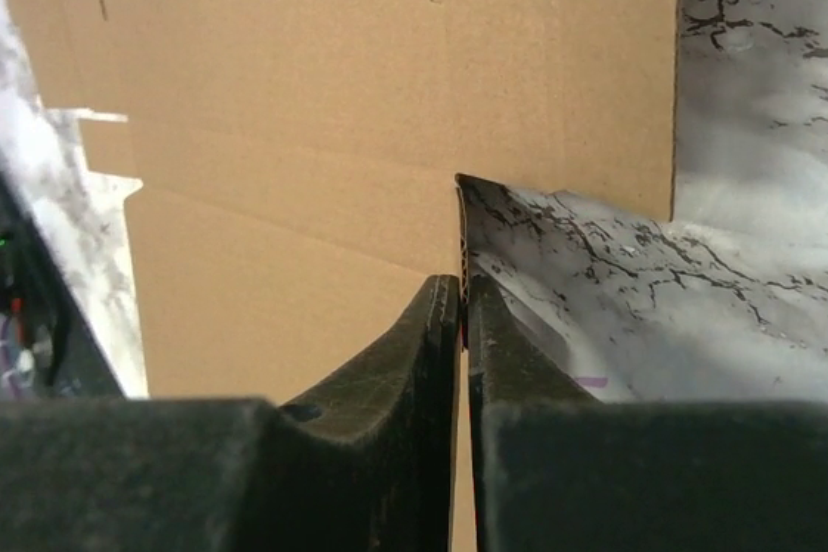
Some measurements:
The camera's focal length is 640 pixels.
(1) Should you shift left or right to be lined up with the box at [360, 22]?
Solution: left
(2) I need the approach-axis distance from the fingertips to the box at [360, 22].
Solution: 6.5 centimetres
